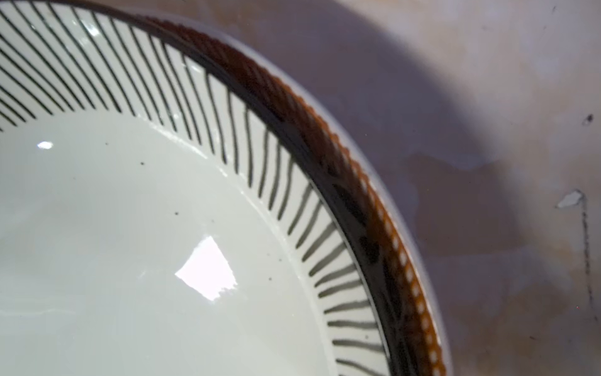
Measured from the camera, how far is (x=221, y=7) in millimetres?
153

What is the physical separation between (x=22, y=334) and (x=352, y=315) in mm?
122

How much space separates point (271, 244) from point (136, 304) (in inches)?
2.02

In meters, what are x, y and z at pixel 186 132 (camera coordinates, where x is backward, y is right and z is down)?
(-0.130, -0.030, -0.014)

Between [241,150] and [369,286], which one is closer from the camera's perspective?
[369,286]

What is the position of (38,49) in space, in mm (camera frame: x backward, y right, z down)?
(-138, -68, -35)

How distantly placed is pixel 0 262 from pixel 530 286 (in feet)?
0.569

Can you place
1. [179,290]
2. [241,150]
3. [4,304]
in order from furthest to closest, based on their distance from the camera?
1. [4,304]
2. [179,290]
3. [241,150]

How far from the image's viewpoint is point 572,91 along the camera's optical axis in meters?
0.103

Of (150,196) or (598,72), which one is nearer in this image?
(598,72)

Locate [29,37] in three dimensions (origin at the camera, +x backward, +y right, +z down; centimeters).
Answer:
(-13.6, -6.9, -3.7)

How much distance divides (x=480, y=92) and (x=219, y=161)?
0.076 meters

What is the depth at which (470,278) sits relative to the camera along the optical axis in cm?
11.7

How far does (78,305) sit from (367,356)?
0.101 m

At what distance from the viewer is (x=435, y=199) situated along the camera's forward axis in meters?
0.121

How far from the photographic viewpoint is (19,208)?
0.163 meters

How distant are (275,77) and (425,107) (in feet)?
0.149

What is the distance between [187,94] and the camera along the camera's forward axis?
0.121 metres

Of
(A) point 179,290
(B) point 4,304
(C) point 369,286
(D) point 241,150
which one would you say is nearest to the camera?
(C) point 369,286

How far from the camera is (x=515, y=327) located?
111mm

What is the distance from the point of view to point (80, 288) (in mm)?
157

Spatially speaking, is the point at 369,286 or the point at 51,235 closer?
the point at 369,286

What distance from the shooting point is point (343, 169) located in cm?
9.9
